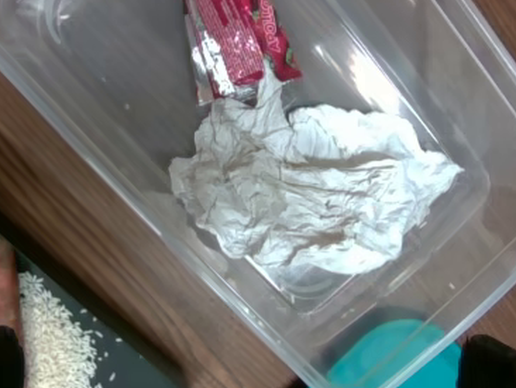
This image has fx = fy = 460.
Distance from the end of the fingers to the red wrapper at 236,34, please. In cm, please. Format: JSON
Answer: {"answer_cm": 21.6}
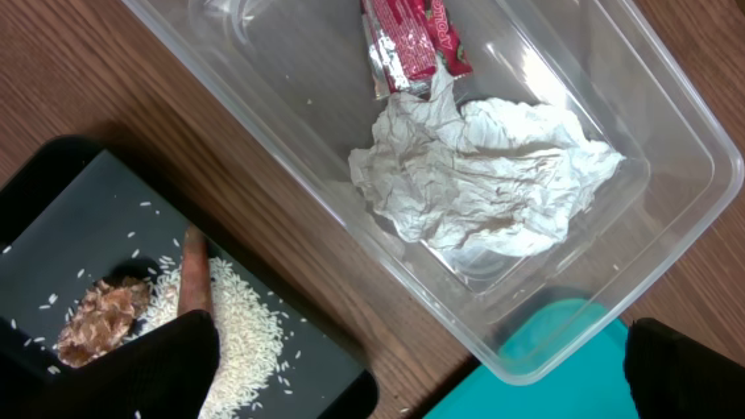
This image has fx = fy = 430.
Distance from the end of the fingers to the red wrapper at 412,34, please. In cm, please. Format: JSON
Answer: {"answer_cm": 21.9}
